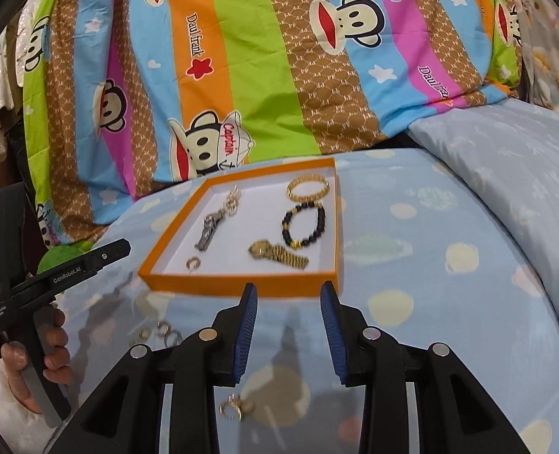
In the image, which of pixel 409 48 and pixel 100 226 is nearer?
pixel 409 48

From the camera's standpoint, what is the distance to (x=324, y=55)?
43.9 cm

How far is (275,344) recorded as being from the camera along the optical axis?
0.159m

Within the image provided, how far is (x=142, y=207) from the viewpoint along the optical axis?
0.440 metres

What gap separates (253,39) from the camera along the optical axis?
441mm

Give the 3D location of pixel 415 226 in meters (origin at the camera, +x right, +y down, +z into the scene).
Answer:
(0.139, -0.002, 0.212)

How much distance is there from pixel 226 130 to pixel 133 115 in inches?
13.73

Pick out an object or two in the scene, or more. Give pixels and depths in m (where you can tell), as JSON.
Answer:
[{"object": "silver watch", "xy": [209, 231], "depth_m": 0.287}, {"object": "gold watch", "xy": [278, 254], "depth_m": 0.227}, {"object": "pale pillow", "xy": [515, 167]}, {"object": "black bead bracelet", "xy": [304, 226]}, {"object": "orange-rimmed tray", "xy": [242, 282]}, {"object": "striped cartoon quilt", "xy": [249, 91], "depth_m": 0.468}]

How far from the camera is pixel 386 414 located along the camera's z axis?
40mm

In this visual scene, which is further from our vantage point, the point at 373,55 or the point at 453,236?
the point at 373,55

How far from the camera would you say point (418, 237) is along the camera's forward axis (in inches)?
7.86

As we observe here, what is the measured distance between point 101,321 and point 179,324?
0.453 ft

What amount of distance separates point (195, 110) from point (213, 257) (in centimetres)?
40.8

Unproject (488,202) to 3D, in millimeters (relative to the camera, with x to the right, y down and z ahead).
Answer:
(237, -30, 188)

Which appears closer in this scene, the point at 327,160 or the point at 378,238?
the point at 378,238

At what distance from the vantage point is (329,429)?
10.0 cm

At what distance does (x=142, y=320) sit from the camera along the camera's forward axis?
207 mm

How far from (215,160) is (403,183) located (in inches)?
15.20
